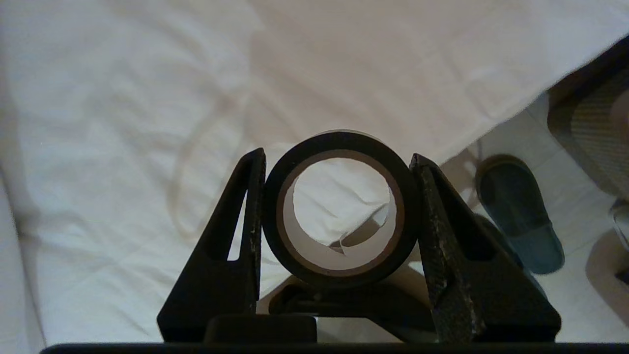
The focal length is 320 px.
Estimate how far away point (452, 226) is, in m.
0.094
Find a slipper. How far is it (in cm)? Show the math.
Location: (516, 217)
Edges: (493, 155), (541, 274)
Size in pixels = √((541 - 493)² + (274 - 155)²) = 128 px
Real size ≈ 25.6 cm
Distance = focal length × real size / size in pixels = 320 × 25.6 / 128 = 64.0 cm
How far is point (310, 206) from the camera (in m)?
0.198
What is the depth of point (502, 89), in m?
0.169
